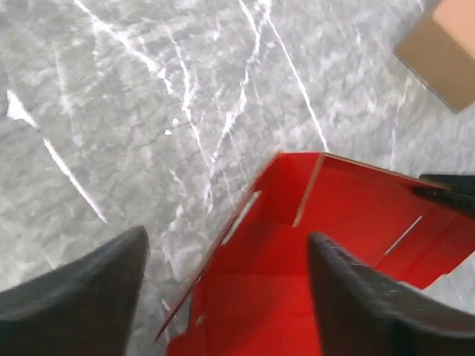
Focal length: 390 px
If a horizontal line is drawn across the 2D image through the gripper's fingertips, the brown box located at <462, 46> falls above it.
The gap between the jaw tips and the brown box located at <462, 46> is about 0.330 m.
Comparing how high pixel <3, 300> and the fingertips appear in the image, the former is lower.
